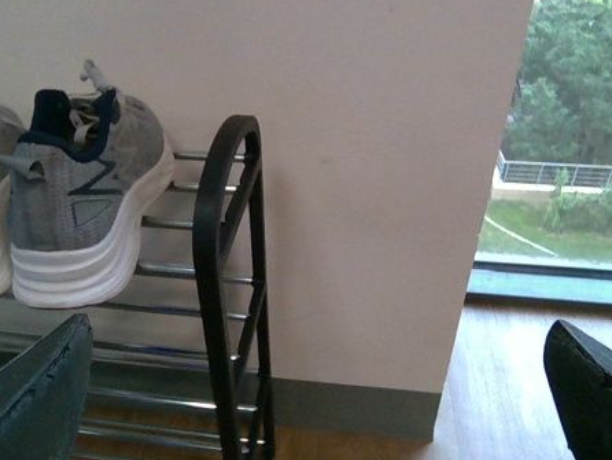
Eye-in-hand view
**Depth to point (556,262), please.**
Around 1.204 m

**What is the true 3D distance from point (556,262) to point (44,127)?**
Around 1.114 m

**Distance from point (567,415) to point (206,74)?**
Around 0.513 m

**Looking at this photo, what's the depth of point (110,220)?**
Around 0.382 m

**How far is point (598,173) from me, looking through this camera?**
Around 1.075 m

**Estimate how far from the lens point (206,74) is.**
Around 0.549 m

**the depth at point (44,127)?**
Around 0.361 m

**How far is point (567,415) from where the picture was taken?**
Around 0.095 m

